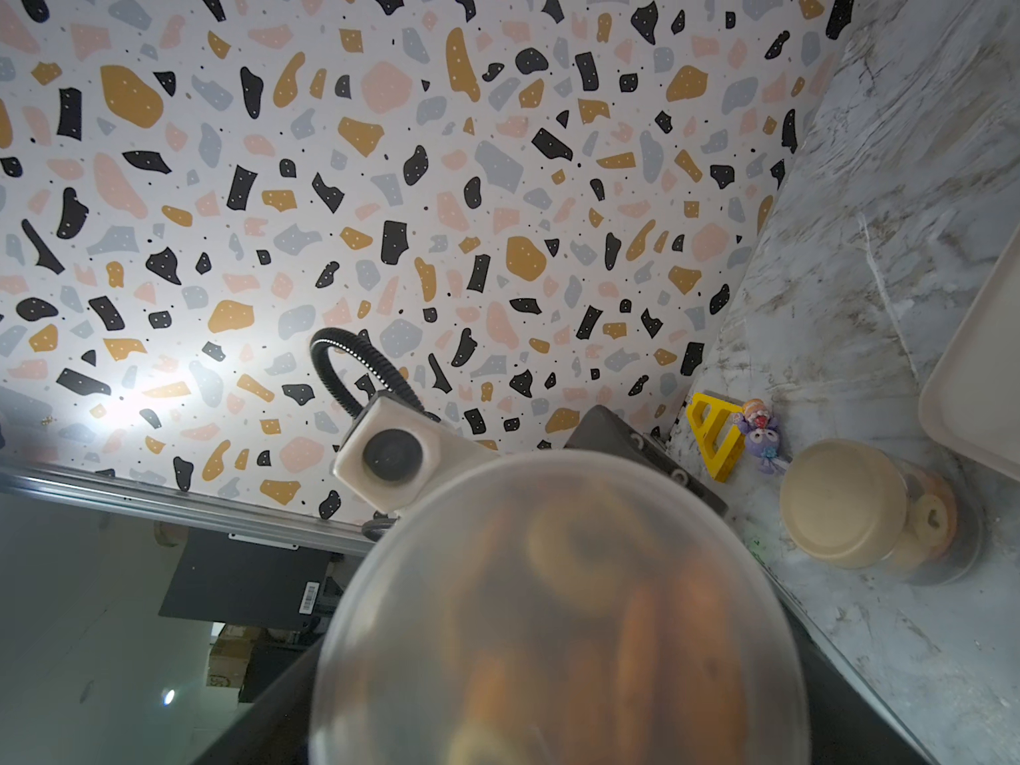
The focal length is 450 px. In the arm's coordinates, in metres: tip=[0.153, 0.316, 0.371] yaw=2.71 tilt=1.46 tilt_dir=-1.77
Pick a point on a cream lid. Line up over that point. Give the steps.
Cream lid: at (843, 505)
Going straight down, the gripper lands at: (562, 651)
Error right in the picture ≈ -0.054 m, after correcting for the viewing angle (in raw pixels, the point is right of the landing spot)
Error up in the picture ≈ 0.144 m
Picture right, in the arm's axes = (cos(yaw), sin(yaw)) = (cos(2.71), sin(2.71)) = (-0.908, 0.418)
Picture up, in the arm's axes = (-sin(yaw), cos(yaw)) = (-0.418, -0.908)
Move = error right × picture right + error up × picture up = -0.054 × (-0.908, 0.418) + 0.144 × (-0.418, -0.908) = (-0.011, -0.153) m
Target = tip + move = (0.153, 0.316) + (-0.011, -0.153) = (0.142, 0.163) m
Distance to move = √((-0.011)² + (-0.153)²) = 0.153 m
Lined up before moving (within 0.02 m)? 0.153 ≥ 0.02, so no
